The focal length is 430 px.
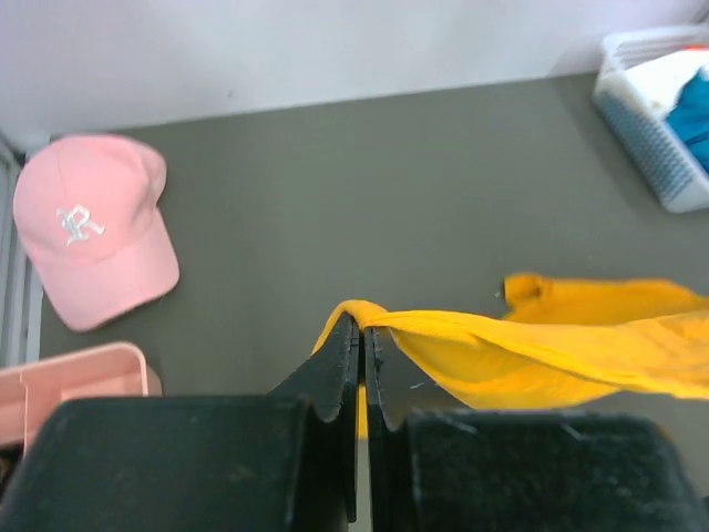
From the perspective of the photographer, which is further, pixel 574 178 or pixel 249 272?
pixel 574 178

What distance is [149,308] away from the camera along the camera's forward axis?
547 mm

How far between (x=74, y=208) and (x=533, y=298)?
23.25 inches

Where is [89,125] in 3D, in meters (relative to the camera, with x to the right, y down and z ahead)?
(-0.415, -0.216, 0.655)

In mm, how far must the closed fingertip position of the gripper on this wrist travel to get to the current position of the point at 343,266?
451

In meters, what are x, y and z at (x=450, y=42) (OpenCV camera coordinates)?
(0.146, -0.364, 0.698)

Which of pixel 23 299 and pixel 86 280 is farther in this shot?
pixel 23 299

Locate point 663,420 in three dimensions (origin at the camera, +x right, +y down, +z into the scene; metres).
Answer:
(0.388, 0.197, 0.548)

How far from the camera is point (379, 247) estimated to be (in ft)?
2.03

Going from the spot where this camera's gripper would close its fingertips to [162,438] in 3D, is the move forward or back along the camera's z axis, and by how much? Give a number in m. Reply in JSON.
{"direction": "back", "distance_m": 0.117}

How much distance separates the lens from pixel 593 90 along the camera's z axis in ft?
2.68

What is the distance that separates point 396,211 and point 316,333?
8.72 inches

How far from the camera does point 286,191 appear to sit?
647 mm

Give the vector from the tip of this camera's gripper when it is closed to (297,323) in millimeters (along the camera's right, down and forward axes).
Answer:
(-82, 53, 408)

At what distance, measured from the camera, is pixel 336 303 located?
574 mm

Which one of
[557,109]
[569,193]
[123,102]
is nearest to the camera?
[123,102]

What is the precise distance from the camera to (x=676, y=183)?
2.131ft

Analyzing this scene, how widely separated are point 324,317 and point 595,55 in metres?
0.72

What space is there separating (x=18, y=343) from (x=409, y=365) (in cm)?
61.5

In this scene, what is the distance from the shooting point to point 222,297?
56.3cm

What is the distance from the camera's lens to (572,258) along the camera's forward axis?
2.102 feet

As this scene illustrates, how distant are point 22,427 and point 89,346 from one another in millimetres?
112

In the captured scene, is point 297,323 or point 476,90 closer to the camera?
point 297,323

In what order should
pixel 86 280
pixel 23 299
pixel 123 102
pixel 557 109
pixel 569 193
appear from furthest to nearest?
pixel 557 109 > pixel 569 193 > pixel 123 102 > pixel 23 299 > pixel 86 280

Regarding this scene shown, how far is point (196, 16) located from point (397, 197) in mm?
362

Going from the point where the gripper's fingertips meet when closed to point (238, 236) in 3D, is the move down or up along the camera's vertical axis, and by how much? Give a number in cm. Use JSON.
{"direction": "up", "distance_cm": 6.1}

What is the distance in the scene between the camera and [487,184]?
68.8 centimetres
